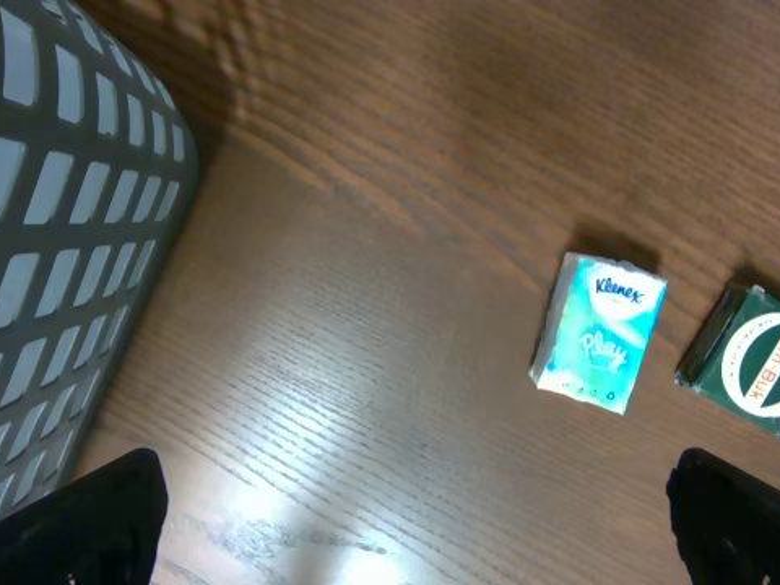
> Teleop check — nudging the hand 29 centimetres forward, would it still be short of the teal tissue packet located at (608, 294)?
No.
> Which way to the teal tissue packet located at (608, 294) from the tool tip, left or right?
right
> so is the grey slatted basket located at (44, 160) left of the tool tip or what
Yes.
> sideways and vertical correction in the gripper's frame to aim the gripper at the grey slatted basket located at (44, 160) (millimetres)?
left 107, up 40
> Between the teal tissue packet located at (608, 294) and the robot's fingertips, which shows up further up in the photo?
The teal tissue packet located at (608, 294).
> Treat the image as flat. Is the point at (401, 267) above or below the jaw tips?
Above.
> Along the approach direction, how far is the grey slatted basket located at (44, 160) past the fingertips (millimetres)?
84
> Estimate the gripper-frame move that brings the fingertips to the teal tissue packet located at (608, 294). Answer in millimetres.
right 102, down 49, forward 175
